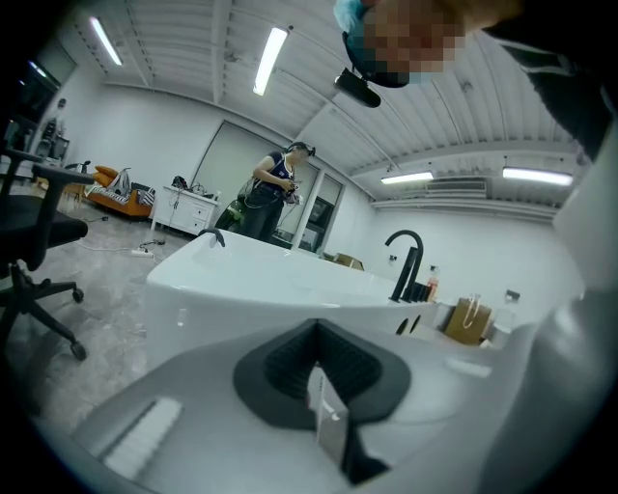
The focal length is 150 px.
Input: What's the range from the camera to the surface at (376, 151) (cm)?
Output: Close to 240.4 cm.
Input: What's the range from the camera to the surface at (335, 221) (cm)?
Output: Close to 365.1 cm.
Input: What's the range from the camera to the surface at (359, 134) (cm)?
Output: Close to 213.5 cm.
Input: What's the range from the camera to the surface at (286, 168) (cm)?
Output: Close to 126.6 cm.
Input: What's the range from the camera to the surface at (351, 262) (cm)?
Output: Close to 268.6 cm.
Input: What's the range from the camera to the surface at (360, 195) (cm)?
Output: Close to 388.6 cm.
